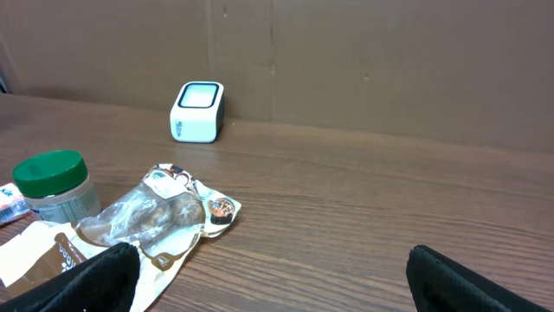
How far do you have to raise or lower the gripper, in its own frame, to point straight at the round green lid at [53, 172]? down 2.8in
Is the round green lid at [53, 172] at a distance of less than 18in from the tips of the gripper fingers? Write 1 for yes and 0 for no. 1
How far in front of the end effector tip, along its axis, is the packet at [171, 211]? 7.8in
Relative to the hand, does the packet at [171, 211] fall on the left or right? left
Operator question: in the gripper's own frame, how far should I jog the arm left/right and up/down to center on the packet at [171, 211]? left 4.8in and down 4.9in
